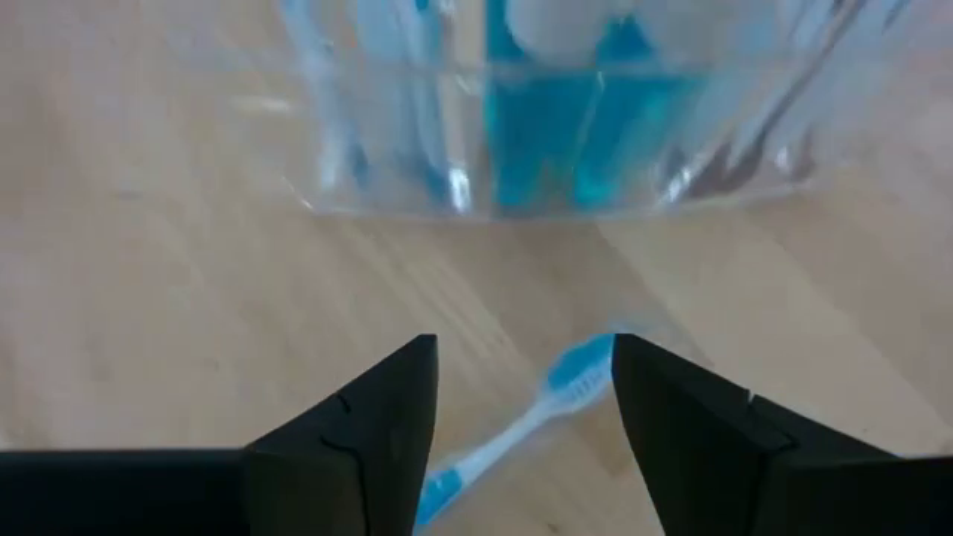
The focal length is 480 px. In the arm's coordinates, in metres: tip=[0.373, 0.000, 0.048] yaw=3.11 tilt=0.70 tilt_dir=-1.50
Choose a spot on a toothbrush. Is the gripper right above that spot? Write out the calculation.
Toothbrush: pixel (574, 387)
Spot straight below the gripper: (523, 375)
Offset right in the picture ≈ 0.015 m
Offset up in the picture ≈ -0.005 m
Picture right, in the arm's axes = (cos(yaw), sin(yaw)) = (cos(3.11), sin(3.11)) = (-1.000, 0.032)
Picture up, in the arm's axes = (-sin(yaw), cos(yaw)) = (-0.032, -1.000)
Move = offset right · picture right + offset up · picture up = 0.015 · (-1.000, 0.032) + (-0.005) · (-0.032, -1.000) = (-0.015, 0.005) m
New position = tip + move = (0.373, 0.000) + (-0.015, 0.005) = (0.358, 0.005) m
Distance to move = √((-0.015)² + 0.005²) = 0.016 m
Lined up (within 0.02 m)? 0.016 < 0.02, so yes
